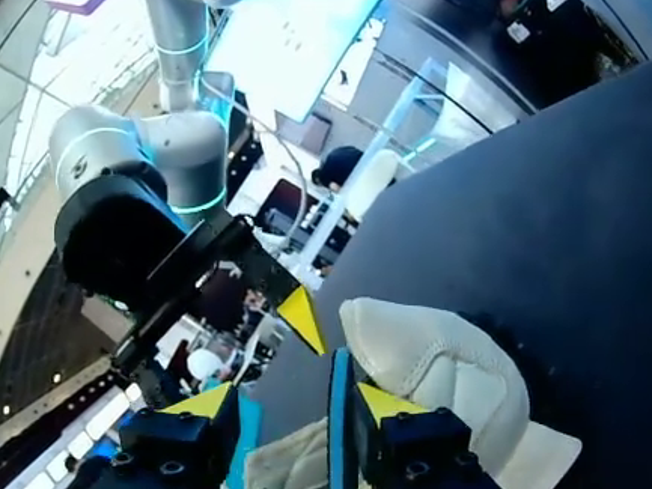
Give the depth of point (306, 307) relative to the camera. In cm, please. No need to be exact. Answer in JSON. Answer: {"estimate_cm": 17}
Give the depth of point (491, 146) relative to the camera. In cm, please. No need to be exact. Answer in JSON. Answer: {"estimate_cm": 38}
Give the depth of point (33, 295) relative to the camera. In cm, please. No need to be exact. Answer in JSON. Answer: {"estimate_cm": 421}
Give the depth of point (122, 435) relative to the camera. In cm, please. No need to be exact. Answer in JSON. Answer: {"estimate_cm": 6}
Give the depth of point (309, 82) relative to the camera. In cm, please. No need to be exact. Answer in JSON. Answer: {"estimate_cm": 147}
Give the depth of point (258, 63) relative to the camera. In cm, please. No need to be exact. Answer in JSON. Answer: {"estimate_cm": 145}
